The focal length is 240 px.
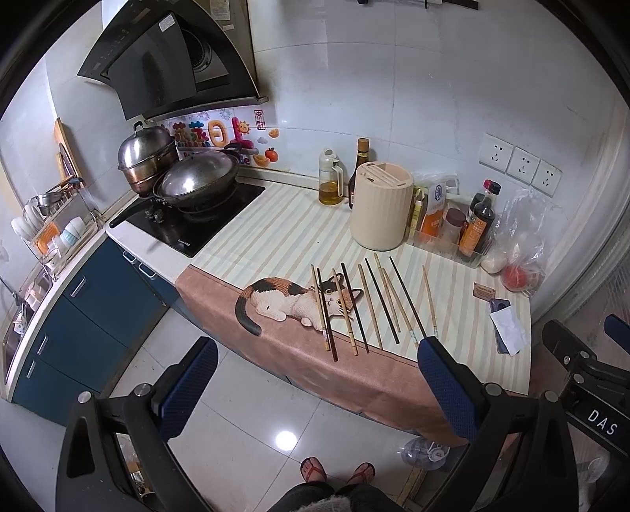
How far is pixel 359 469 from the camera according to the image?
31.82 inches

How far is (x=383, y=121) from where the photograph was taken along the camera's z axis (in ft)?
1.849

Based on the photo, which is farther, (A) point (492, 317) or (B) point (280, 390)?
(B) point (280, 390)

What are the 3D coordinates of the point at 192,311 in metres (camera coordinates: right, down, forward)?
(-0.385, 0.140, 0.675)

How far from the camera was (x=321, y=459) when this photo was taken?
0.860m

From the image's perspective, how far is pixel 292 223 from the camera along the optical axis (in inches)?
28.72

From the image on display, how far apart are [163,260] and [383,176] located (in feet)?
2.262

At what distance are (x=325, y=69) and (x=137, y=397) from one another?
0.755 metres

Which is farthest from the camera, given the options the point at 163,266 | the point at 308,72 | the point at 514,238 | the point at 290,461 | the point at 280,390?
the point at 280,390

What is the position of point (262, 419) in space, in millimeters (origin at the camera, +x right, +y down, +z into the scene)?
(-260, 753, 995)

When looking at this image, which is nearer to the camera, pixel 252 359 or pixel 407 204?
pixel 407 204

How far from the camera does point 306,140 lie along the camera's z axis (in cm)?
72.4

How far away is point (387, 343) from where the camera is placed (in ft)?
1.550

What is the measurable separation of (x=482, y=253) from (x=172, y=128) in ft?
4.757

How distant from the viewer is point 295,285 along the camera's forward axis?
0.580 metres

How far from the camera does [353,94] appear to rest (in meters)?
0.539

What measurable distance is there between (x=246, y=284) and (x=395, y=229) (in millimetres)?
404

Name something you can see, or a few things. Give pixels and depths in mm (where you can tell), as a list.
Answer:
- lidded steel pot [148, 156]: 741 mm
- oil bottle [330, 183]: 728 mm
- beige slotted utensil holder [380, 207]: 536 mm
- range hood [165, 59]
- wok [197, 181]: 661 mm
- chopsticks [369, 303]: 535 mm
